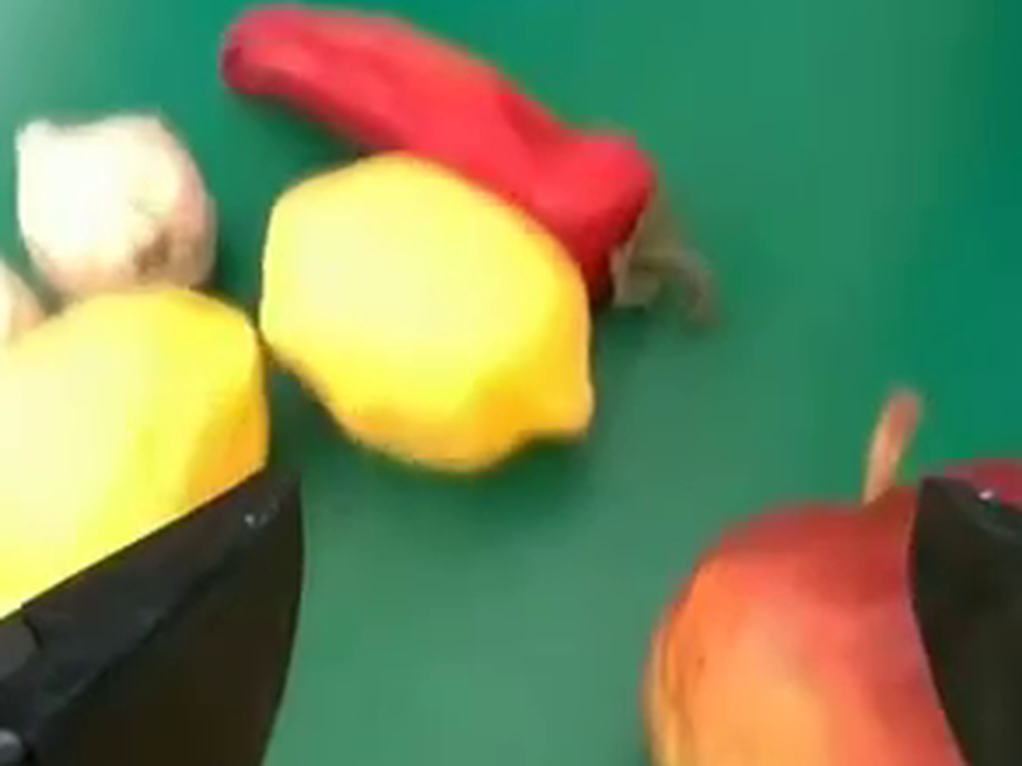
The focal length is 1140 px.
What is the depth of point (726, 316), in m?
0.252
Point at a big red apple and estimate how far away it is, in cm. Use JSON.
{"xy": [820, 736], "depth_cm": 13.2}
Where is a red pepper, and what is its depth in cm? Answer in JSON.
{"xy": [435, 106], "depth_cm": 24.8}
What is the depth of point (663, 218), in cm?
24.9
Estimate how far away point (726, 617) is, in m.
0.146
